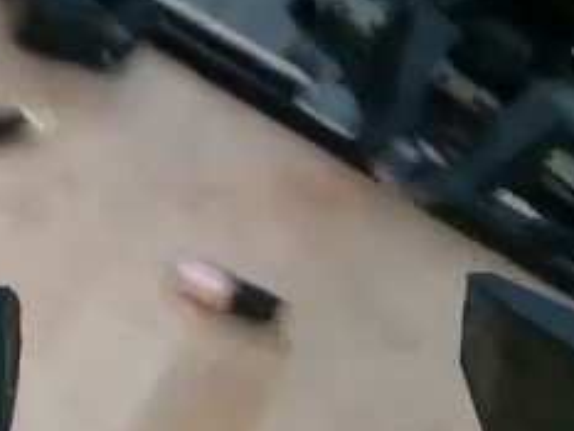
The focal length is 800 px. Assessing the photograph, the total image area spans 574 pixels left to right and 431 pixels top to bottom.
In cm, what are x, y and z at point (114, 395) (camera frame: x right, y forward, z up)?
(-7.2, 32.9, -7.4)

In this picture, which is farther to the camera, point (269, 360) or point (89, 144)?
point (89, 144)

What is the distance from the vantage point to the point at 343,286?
1.683 ft

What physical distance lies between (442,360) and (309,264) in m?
0.096

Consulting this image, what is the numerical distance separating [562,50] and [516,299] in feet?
0.992

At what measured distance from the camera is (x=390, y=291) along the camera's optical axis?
540mm

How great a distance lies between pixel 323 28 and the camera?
1.295 ft

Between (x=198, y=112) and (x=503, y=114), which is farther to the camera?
(x=198, y=112)

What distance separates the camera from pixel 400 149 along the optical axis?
0.337 metres

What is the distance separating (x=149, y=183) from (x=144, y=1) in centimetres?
18.5

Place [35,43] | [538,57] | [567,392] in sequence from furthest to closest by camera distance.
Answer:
[35,43]
[538,57]
[567,392]

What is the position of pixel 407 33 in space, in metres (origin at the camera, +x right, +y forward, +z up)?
(0.051, 0.352, 0.079)

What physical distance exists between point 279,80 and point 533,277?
26.8 centimetres

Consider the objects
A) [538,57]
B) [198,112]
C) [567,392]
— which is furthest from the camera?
[198,112]

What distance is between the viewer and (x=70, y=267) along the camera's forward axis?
1.252 ft

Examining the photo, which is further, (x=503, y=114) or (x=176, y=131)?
(x=176, y=131)

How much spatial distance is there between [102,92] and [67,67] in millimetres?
34

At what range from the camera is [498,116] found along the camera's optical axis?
1.186ft

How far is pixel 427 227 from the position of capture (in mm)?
663

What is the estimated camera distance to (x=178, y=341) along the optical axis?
14.97 inches

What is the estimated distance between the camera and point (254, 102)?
684 millimetres

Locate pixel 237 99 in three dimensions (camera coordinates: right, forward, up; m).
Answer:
(-0.044, 0.686, 0.100)

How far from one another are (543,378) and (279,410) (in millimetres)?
300
